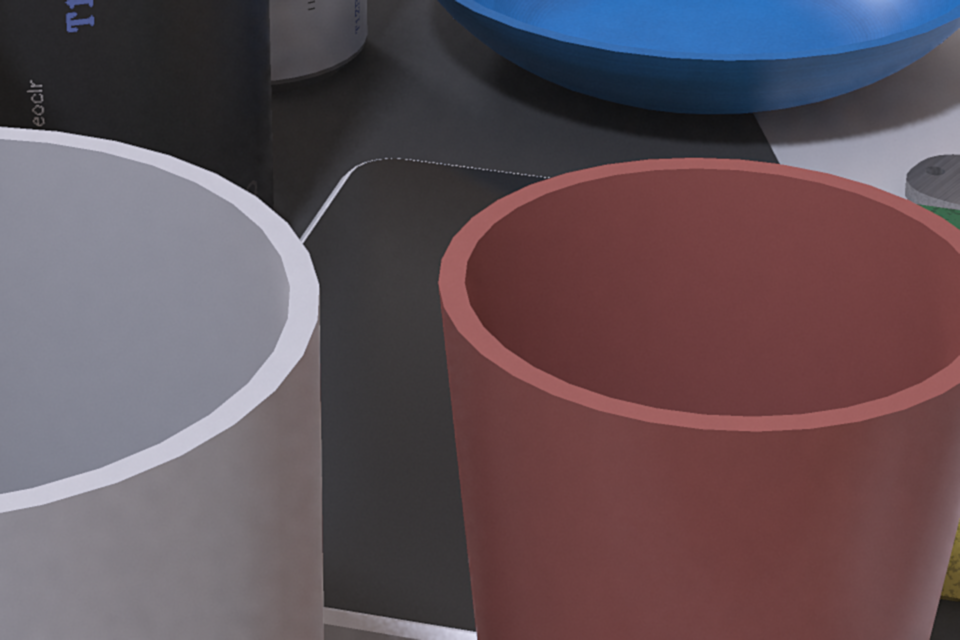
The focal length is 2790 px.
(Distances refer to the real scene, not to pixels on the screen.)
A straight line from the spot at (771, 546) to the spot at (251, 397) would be 6.6 centimeters long.
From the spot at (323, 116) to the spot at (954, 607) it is 20.3 centimeters.
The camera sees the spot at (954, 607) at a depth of 42.9 centimeters.
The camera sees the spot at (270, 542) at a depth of 27.6 centimeters.
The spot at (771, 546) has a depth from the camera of 30.3 centimeters.
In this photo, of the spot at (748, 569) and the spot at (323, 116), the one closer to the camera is the spot at (748, 569).
